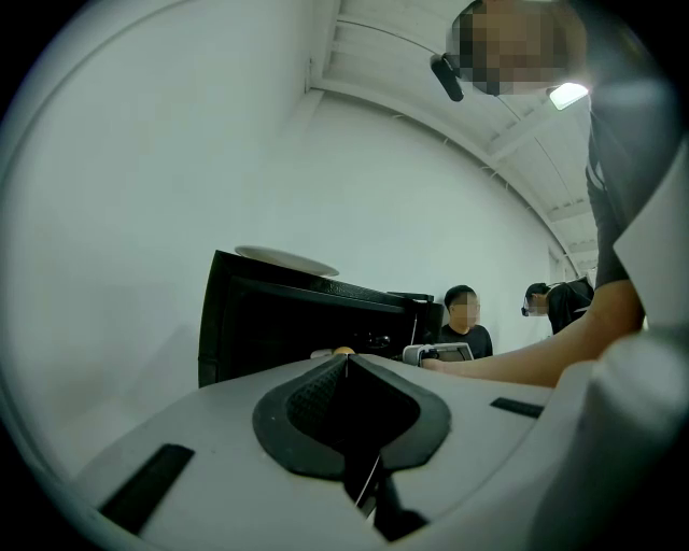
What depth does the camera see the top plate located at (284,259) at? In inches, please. Roughly 6.5 inches.
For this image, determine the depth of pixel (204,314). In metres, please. Roughly 0.125 metres.
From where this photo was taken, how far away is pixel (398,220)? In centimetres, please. Roughly 108.2 centimetres.
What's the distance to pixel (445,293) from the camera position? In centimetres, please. Roughly 113.7 centimetres.
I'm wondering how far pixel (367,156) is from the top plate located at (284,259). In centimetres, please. Roughly 127.3 centimetres.
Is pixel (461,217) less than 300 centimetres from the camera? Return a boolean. True
